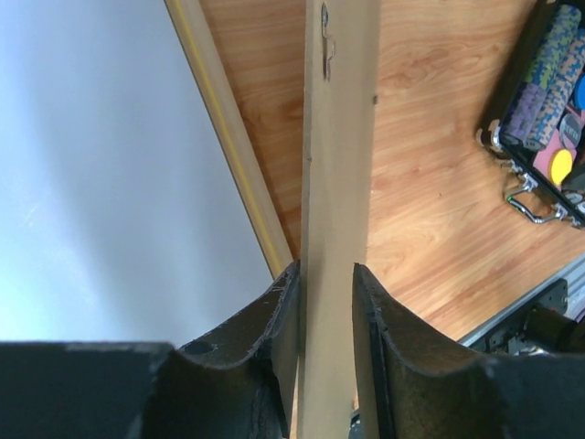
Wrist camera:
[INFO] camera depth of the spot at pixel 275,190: 37.0 centimetres
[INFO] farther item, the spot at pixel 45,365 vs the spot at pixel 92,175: the spot at pixel 92,175
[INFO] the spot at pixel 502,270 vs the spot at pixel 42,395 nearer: the spot at pixel 42,395
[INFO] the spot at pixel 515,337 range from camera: 57.6 centimetres
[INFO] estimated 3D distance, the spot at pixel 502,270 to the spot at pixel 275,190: 38.0 centimetres
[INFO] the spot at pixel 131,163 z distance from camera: 31.4 centimetres
